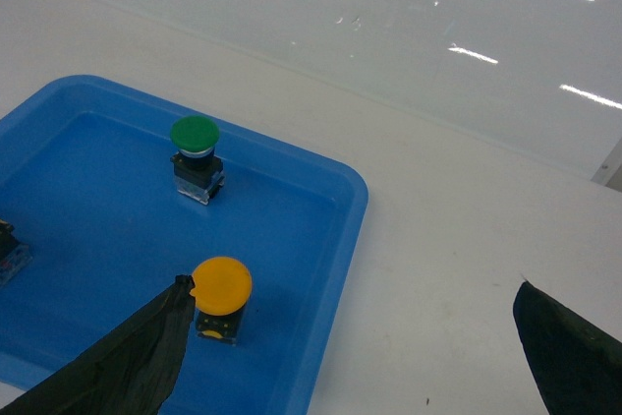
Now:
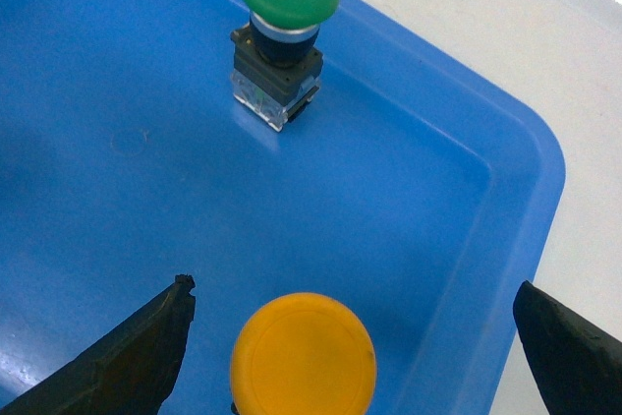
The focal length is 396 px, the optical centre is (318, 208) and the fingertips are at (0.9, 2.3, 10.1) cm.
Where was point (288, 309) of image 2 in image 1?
[209, 263]
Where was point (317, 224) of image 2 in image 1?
[237, 250]
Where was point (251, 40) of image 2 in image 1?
[181, 159]
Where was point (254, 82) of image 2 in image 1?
[187, 180]
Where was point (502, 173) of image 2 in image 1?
[340, 201]
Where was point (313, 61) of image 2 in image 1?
[216, 163]
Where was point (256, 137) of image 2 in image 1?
[194, 210]
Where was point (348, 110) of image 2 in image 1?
[247, 186]
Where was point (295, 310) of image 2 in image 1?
[212, 262]
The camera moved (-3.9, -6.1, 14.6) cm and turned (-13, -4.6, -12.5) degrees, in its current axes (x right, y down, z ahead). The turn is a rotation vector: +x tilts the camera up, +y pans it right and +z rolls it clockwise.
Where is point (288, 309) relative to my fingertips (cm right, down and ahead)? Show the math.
Match in image 1: (209, 263)
Lens distortion: small
Corrected for the turn = (209, 263) rotated by (13, 4.6, 12.5) degrees = (243, 152)
Shift in y = 152 - 309 = -157 px
Pixels from centre = 152 - 208 = -56 px
Depth = (focal length · move down - pixels from centre · move ahead) / shift = (396 · (-6.1) - (-56) · 14.6) / (-157) = (-2415.6 - (-817.6)) / (-157) = -1598 / (-157) = 10.2 cm
Right of the camera = (x - centre x) · depth / focal length = (288 - 318) · 10.2 / 396 = -0.8 cm
Down from the camera = (y - centre y) · depth / focal length = (309 - 208) · 10.2 / 396 = 2.6 cm
From the fingertips = (right, down, depth) - fingertips = (-0.8, 2.6, 10.2) - (0.9, 2.3, 10.1) = (-1.7, 0.3, 0.1) cm
Would closing now pinch that exact spot? yes
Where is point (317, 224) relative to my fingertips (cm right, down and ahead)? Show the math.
Match in image 1: (237, 250)
Lens distortion: small
Corrected for the turn = (237, 250) rotated by (13, 4.6, 12.5) degrees = (272, 145)
Shift in y = 145 - 224 = -79 px
Pixels from centre = 145 - 208 = -63 px
Depth = (focal length · move down - pixels from centre · move ahead) / shift = (396 · (-6.1) - (-63) · 14.6) / (-79) = (-2415.6 - (-919.8)) / (-79) = -1495.8 / (-79) = 18.9 cm
Right of the camera = (x - centre x) · depth / focal length = (317 - 318) · 18.9 / 396 = 0.0 cm
Down from the camera = (y - centre y) · depth / focal length = (224 - 208) · 18.9 / 396 = 0.8 cm
From the fingertips = (right, down, depth) - fingertips = (0.0, 0.8, 18.9) - (0.9, 2.3, 10.1) = (-0.9, -1.5, 8.8) cm
Would closing now pinch that exact spot? no
